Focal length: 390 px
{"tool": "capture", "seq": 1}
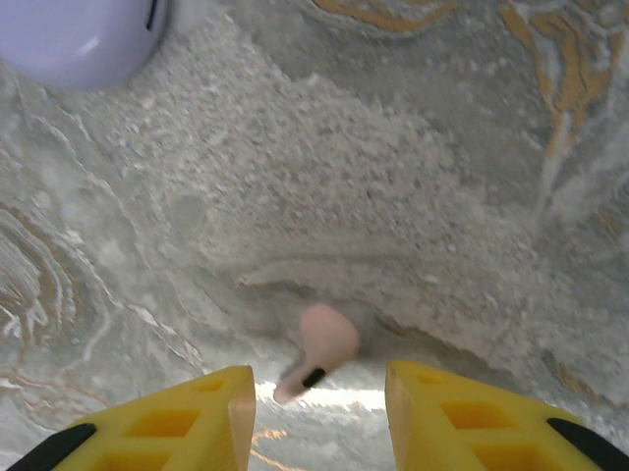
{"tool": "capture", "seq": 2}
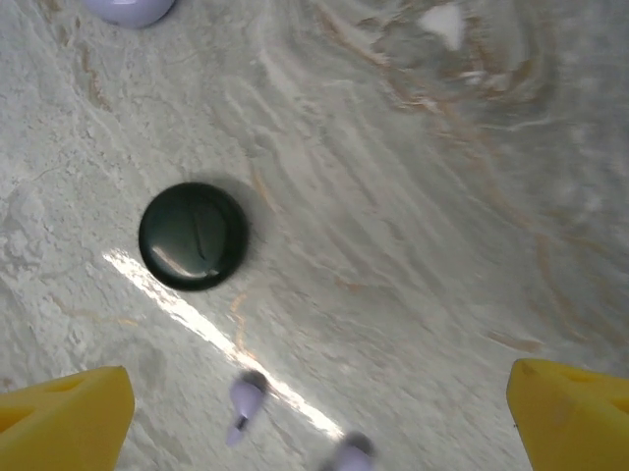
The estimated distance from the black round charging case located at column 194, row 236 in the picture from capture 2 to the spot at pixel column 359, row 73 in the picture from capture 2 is 4 inches.
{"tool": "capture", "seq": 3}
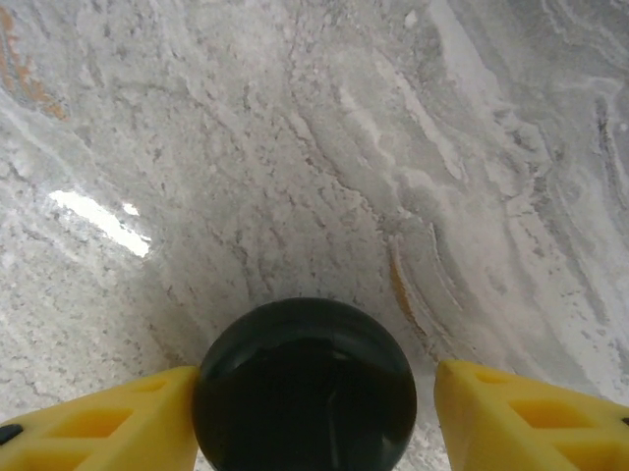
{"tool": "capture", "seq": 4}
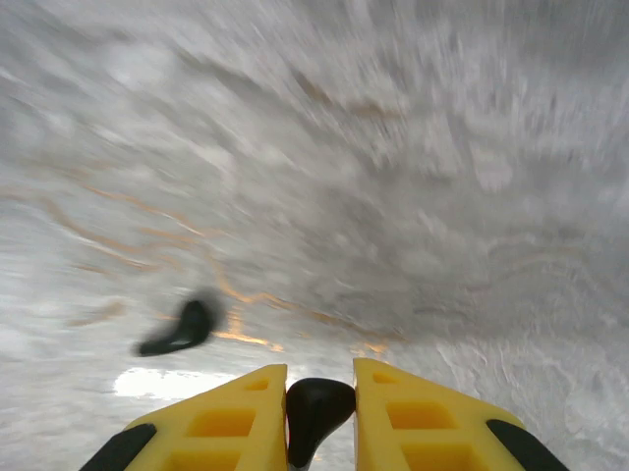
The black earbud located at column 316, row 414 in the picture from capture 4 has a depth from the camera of 3 inches.
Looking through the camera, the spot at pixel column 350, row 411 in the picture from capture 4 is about 3 inches away.
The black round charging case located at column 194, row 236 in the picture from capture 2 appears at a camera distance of 7 inches.
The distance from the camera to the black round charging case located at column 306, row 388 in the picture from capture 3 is 3 inches.
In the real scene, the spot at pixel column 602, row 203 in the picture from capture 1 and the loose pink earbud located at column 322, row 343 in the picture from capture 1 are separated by 3 inches, point to point.
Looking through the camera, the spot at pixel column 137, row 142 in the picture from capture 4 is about 5 inches away.
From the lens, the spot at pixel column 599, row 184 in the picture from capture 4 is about 5 inches away.
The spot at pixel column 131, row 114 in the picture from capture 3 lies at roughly 3 inches from the camera.
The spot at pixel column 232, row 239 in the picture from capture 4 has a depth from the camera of 5 inches.
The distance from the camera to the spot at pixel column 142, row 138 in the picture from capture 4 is 5 inches.
